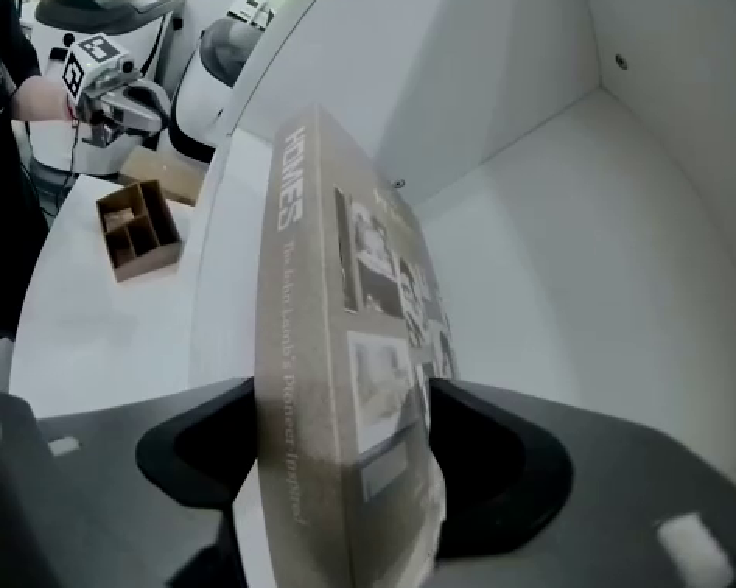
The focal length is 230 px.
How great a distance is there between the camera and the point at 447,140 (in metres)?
0.206

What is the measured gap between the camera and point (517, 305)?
22.9cm

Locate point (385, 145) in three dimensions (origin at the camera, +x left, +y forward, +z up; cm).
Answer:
(-1.9, 20.3, 14.5)

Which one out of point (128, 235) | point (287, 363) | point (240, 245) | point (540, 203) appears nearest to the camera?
point (287, 363)

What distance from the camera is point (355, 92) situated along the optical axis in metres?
0.146

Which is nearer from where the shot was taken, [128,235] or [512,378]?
[512,378]

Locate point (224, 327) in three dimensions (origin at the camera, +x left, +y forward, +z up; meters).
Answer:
(0.078, 0.117, -0.020)

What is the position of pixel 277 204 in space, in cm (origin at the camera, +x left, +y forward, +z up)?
(4.1, 9.7, 4.0)

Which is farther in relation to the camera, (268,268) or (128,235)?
(128,235)

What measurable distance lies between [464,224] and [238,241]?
24.8 cm

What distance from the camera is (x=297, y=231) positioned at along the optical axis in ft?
0.294

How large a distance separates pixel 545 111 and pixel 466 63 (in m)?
0.118

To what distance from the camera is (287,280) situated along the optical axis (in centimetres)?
8.4

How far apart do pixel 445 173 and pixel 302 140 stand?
20.6 centimetres

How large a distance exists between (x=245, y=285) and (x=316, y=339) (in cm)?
8.9

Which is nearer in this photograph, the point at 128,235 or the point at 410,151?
the point at 410,151

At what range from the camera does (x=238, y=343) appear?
0.121 m

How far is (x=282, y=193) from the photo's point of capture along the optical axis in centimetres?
9.7

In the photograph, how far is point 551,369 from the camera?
20.0 cm

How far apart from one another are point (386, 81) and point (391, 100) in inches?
0.70

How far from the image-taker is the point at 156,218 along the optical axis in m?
0.432

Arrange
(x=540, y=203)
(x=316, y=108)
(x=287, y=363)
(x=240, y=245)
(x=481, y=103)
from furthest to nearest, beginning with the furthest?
(x=540, y=203), (x=481, y=103), (x=240, y=245), (x=316, y=108), (x=287, y=363)

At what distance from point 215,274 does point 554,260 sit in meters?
0.291
